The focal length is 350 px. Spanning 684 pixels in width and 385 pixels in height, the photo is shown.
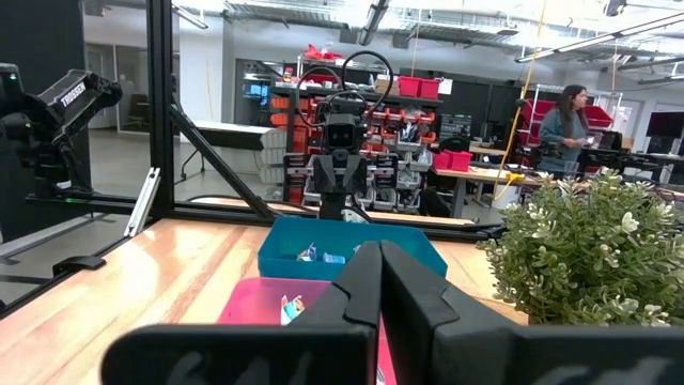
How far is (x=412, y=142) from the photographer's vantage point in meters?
2.147

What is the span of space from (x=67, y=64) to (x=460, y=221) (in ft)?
8.327

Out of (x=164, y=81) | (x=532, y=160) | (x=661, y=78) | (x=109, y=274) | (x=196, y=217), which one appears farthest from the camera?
(x=661, y=78)

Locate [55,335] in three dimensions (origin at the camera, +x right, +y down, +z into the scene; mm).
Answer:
(-300, 147, 357)

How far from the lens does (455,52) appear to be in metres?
4.230

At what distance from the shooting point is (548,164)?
105.86 inches

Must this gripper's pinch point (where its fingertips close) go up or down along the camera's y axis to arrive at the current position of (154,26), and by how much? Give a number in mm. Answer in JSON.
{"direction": "up", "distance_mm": 321}

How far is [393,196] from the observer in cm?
222.6

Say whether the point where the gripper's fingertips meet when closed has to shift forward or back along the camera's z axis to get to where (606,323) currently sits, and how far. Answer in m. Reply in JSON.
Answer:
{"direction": "forward", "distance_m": 0.138}

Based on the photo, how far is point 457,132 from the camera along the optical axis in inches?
145.81

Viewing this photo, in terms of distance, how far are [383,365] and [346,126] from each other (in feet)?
1.125

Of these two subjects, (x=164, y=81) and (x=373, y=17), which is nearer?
(x=164, y=81)

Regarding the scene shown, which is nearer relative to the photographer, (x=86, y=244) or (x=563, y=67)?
(x=86, y=244)

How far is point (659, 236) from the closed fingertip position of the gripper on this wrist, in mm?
270

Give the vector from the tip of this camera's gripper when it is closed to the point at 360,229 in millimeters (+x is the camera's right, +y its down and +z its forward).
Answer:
(18, 41, 478)

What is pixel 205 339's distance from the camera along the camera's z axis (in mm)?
34

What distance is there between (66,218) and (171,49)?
93.83 inches

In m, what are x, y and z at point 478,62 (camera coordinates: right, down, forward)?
(1.657, -1.617, 4.236)

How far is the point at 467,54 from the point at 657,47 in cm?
205.7

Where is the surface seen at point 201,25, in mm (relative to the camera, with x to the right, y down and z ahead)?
(-1714, -2035, 4142)

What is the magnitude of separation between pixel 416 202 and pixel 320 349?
2.281 meters

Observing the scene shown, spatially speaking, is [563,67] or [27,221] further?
[563,67]

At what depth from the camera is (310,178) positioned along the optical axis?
58.0cm

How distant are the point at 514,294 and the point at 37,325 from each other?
0.487m

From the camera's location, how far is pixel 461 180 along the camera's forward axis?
7.950 ft

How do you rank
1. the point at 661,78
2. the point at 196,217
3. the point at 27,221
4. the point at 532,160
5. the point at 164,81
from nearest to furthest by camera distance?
the point at 164,81 < the point at 196,217 < the point at 27,221 < the point at 532,160 < the point at 661,78

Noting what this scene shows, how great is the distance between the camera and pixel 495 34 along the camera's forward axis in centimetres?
410.7
